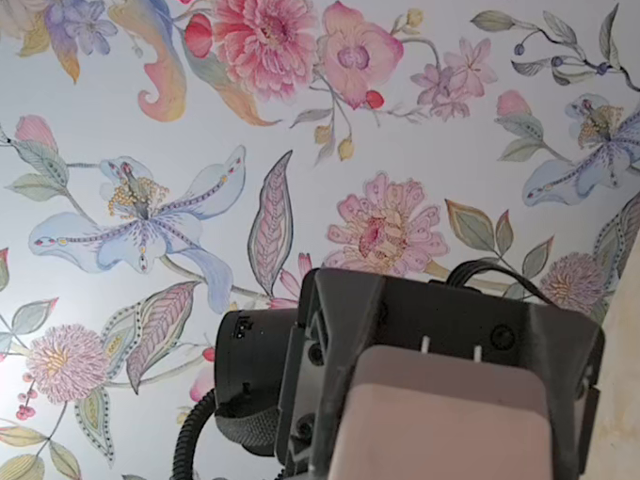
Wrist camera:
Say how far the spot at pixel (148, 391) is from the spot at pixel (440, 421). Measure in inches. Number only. 29.3
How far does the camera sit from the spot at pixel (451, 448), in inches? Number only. 4.2
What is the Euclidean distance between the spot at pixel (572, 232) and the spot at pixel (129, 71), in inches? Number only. 21.7
